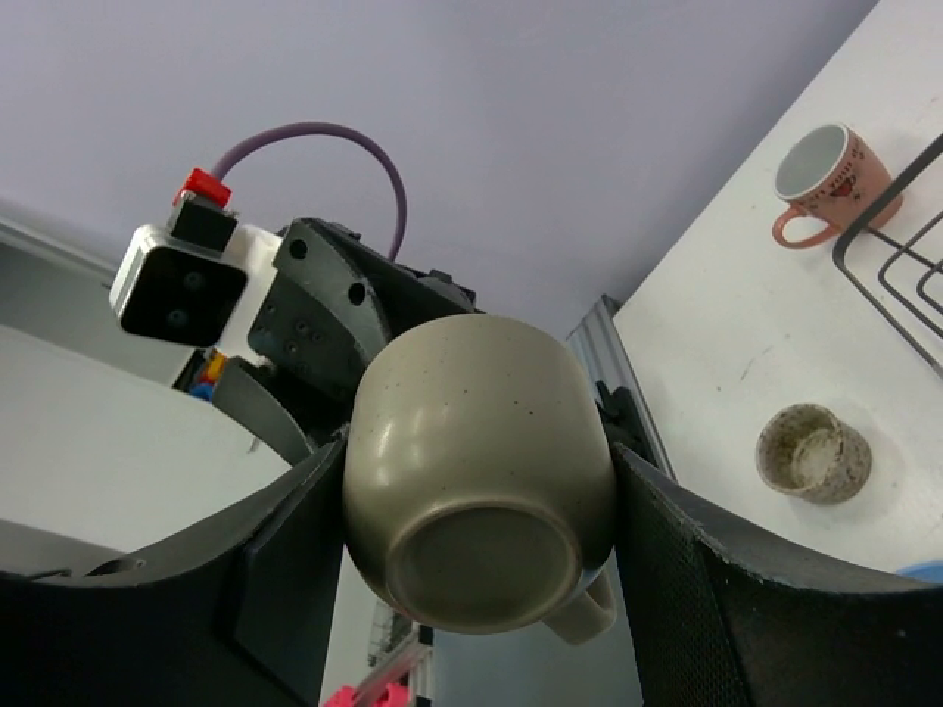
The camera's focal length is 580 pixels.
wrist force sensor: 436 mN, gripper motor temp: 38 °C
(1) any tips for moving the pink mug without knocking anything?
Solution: Lift it straight up with a gentle grip and keep clear of the wire rack right next to it.
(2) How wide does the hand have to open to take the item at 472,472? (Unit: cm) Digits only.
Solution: 5.7
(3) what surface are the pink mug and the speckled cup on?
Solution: a white tabletop
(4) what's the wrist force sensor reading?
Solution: The wrist force sensor reads 436 mN.
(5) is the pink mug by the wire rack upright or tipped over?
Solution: The pink mug is standing upright.
